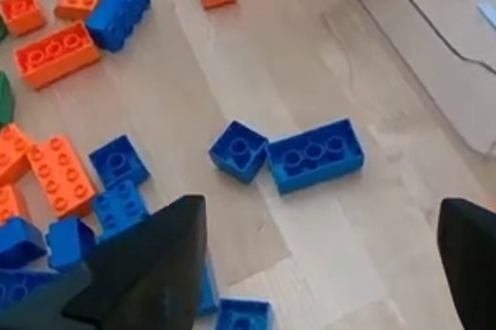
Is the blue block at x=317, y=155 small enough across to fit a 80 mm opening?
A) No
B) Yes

B)

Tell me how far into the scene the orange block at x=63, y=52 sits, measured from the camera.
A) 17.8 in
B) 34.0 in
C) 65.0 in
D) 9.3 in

A)

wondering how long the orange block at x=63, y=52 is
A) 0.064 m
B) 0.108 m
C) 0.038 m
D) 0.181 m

A)

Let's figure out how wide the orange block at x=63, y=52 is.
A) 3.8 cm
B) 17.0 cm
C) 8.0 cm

A)

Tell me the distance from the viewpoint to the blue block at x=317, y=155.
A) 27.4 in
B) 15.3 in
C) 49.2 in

B)

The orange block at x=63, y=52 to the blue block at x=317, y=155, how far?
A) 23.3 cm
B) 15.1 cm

A)

